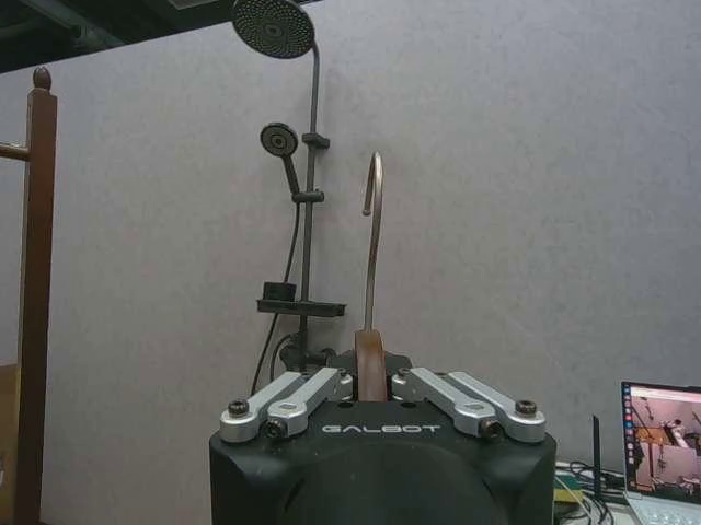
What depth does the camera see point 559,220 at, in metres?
1.198

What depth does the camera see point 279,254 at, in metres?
1.533

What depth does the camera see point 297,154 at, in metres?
1.520

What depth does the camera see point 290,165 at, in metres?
1.394

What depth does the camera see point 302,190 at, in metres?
1.490

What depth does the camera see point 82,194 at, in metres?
1.943

